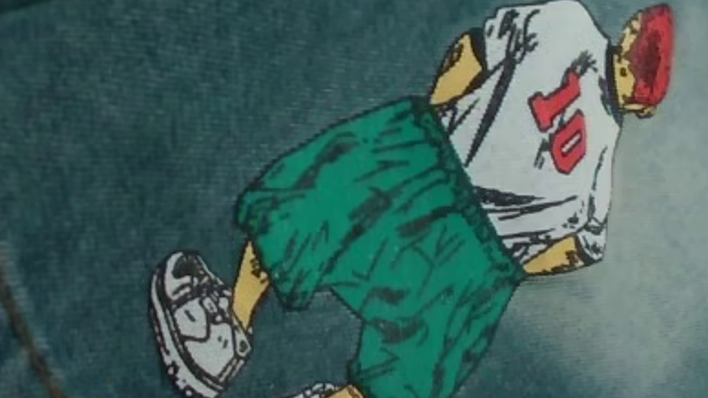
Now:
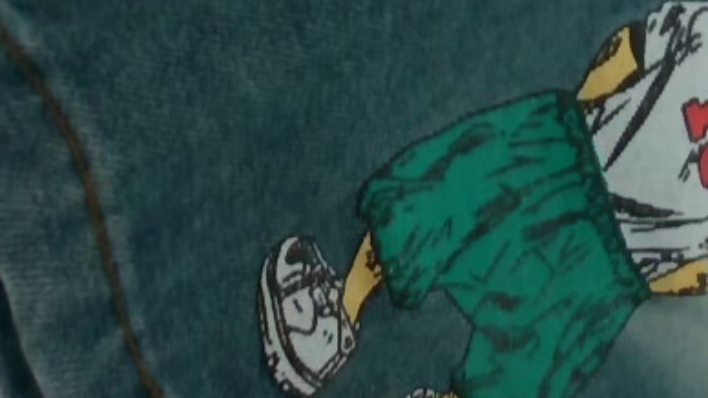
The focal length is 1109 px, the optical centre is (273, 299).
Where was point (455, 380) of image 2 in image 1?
[351, 372]
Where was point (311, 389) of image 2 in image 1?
[213, 393]
